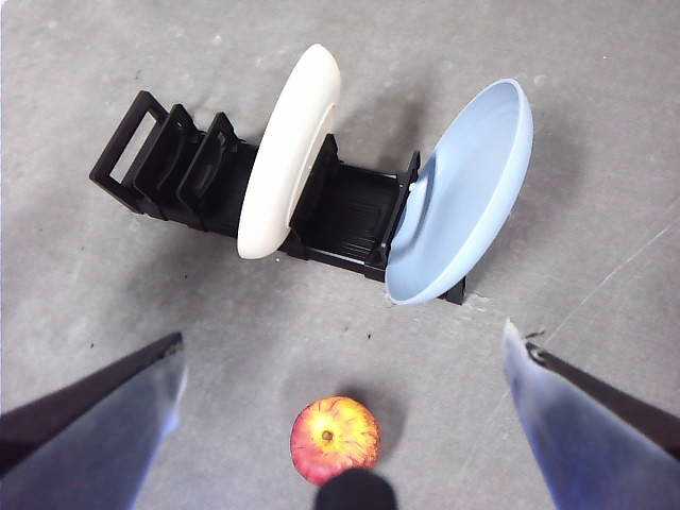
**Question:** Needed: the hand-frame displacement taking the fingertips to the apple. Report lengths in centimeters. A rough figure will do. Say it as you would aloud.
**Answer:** left one centimetre / down twenty centimetres / forward nineteen centimetres

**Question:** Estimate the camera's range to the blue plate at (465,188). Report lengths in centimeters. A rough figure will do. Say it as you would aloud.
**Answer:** forty-one centimetres

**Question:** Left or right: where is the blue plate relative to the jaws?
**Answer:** right

